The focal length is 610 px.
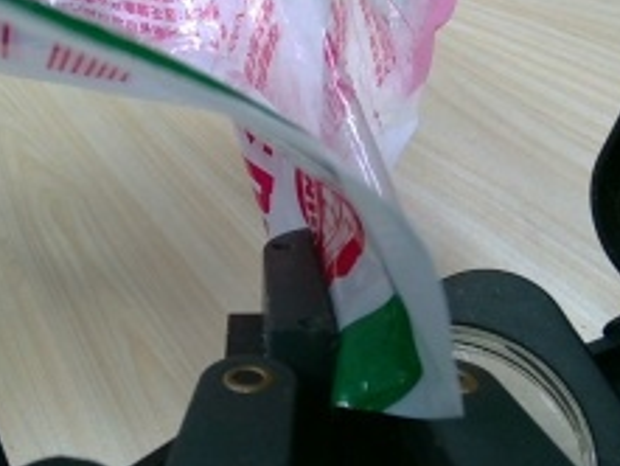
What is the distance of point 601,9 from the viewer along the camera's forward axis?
31.0 centimetres

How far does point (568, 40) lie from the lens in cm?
30.3

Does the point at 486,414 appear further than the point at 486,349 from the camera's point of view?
No

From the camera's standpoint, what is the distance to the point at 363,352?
0.08m

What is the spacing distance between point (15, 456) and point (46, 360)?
0.137ft

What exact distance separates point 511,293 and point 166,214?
194 millimetres

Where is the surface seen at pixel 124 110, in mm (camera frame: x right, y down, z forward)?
(-109, -72, 352)

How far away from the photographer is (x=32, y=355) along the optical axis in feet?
0.87

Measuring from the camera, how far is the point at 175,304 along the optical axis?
26.4cm

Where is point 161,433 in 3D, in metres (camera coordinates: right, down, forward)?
(-0.057, 0.077, 0.230)

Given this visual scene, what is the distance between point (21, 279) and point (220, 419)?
0.27 meters

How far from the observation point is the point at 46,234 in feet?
1.01

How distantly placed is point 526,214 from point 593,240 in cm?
2.6

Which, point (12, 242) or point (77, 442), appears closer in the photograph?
point (77, 442)

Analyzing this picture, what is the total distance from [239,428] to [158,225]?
24.0 centimetres

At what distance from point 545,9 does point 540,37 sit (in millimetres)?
22

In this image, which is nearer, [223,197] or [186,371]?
[186,371]

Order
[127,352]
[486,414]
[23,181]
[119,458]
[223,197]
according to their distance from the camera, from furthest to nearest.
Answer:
[23,181] > [223,197] > [127,352] > [119,458] > [486,414]

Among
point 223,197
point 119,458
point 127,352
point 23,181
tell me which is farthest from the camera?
point 23,181

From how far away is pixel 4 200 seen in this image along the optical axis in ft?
1.09

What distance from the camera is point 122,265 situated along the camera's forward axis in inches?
11.15

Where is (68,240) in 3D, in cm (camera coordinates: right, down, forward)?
(-12.3, 0.4, 30.1)

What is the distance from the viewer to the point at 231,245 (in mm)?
276
